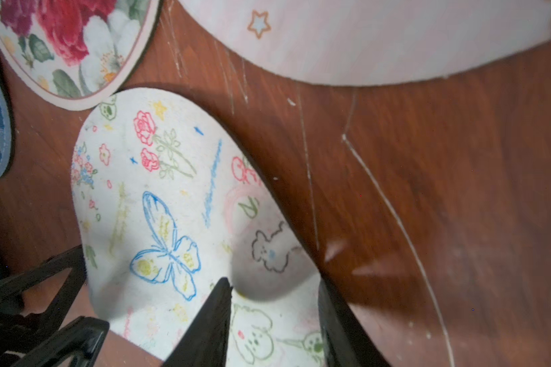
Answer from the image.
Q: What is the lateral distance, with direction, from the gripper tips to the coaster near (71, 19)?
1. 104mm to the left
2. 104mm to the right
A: 1. 104mm to the left
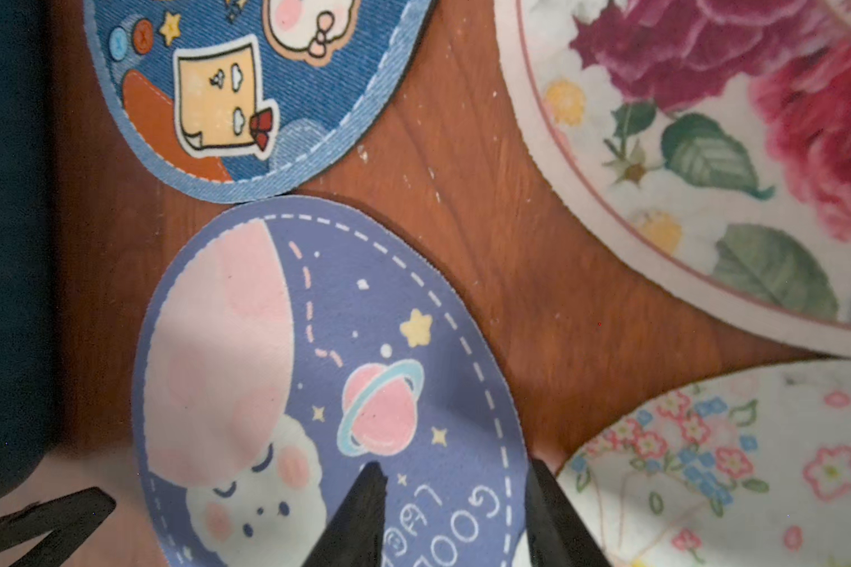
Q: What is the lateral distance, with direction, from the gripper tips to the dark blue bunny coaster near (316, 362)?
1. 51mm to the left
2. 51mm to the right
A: 1. 51mm to the left
